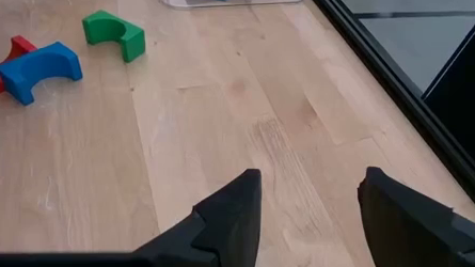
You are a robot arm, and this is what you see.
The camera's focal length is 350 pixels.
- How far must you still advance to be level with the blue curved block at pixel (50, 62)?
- roughly 238mm
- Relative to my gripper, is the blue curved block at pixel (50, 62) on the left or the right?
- left
